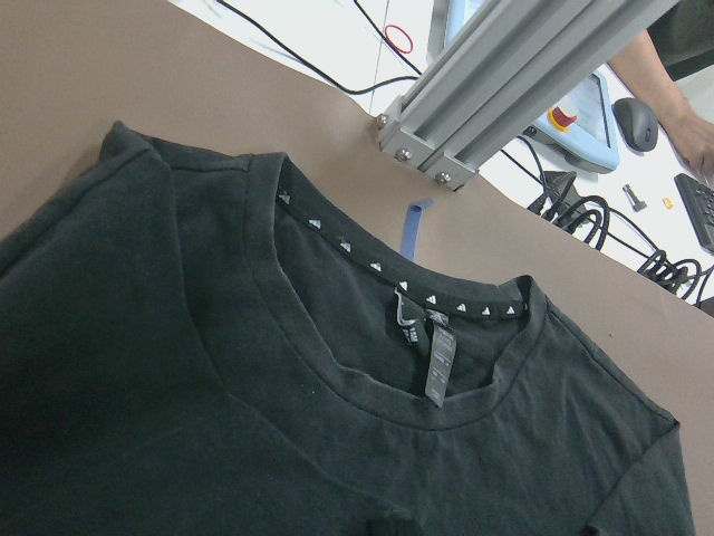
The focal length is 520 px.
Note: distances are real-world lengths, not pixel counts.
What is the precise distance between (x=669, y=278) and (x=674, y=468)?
28.4cm

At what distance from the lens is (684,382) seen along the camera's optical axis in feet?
1.343

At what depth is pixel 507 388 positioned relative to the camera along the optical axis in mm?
298

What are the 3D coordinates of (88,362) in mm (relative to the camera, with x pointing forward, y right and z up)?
(187, -97, -33)

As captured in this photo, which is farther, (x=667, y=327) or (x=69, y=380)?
(x=667, y=327)

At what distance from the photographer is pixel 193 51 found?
0.949 feet

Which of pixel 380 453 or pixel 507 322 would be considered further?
pixel 507 322

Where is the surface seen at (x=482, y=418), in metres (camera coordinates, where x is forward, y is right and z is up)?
(0.278, 0.067, -0.079)

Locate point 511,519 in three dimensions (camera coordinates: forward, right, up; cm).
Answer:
(26.1, 7.7, -12.5)

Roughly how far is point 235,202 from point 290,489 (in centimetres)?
13.2

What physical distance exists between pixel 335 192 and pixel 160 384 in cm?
14.7

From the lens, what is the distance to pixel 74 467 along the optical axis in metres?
0.175

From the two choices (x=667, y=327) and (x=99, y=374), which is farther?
(x=667, y=327)

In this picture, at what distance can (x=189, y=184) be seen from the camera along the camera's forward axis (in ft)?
0.802

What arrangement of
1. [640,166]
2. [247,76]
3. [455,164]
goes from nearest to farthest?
[247,76], [455,164], [640,166]

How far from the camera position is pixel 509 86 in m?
0.280

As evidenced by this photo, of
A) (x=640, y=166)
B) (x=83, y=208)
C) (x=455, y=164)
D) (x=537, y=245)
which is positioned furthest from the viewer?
(x=640, y=166)

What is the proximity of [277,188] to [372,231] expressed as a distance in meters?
0.061

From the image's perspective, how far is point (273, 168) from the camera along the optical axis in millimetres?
265

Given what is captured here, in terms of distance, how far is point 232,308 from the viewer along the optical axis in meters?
0.229

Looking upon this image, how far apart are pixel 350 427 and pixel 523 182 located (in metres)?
0.466

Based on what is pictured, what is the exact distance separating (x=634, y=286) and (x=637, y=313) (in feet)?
0.089

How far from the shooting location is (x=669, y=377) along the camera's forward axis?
0.402 metres
